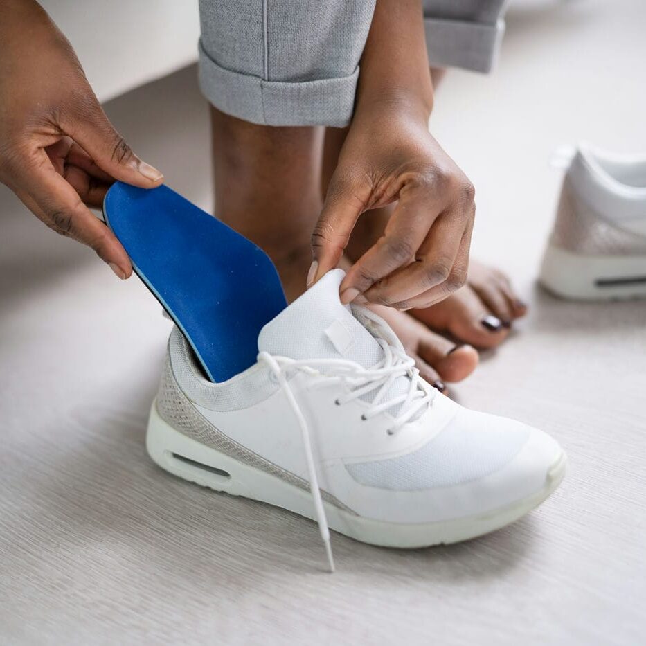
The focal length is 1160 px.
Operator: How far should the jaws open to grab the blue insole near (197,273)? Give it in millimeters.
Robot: 71 mm.
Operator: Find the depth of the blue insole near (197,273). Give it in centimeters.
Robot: 78 cm.
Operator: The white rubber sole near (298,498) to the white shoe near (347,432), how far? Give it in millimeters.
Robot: 61 mm.
